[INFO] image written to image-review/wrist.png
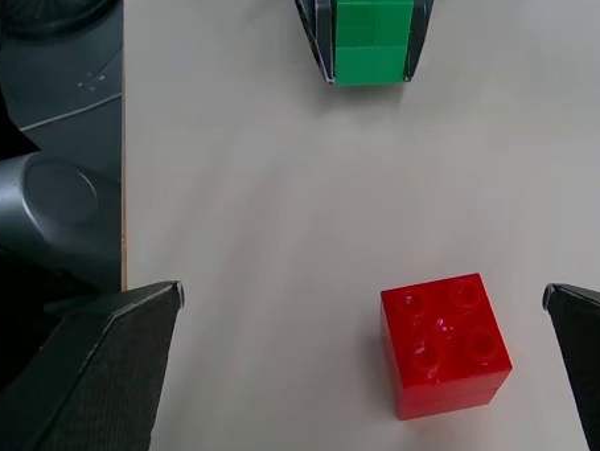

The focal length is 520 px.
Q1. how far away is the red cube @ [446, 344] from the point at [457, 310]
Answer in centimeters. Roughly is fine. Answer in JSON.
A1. {"estimate_cm": 1}

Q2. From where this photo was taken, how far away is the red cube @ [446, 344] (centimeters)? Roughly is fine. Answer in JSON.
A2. {"estimate_cm": 14}

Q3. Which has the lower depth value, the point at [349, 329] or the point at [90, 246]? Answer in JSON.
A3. {"estimate": "point at [349, 329]"}

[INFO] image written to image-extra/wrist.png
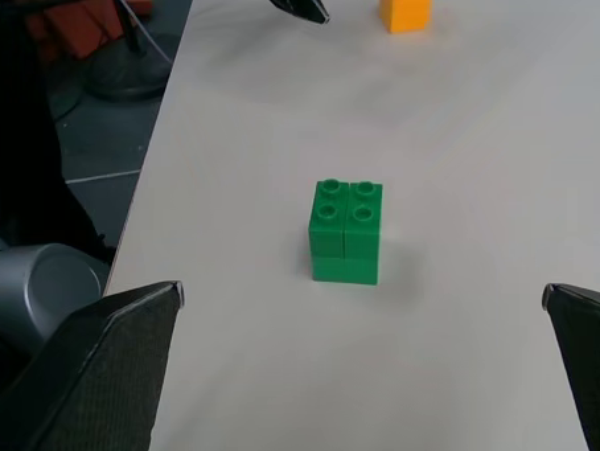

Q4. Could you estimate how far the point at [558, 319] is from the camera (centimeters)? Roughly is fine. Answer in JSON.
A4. {"estimate_cm": 9}

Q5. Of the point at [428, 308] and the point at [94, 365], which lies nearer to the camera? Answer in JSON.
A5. {"estimate": "point at [94, 365]"}

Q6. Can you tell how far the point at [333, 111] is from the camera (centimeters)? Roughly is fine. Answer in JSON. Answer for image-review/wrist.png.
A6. {"estimate_cm": 25}

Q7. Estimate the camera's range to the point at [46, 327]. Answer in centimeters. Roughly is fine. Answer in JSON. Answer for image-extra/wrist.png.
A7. {"estimate_cm": 37}

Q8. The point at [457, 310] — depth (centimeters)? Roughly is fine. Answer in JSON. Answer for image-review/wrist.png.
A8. {"estimate_cm": 15}

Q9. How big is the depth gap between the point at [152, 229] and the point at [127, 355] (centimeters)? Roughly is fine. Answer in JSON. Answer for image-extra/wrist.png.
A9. {"estimate_cm": 22}

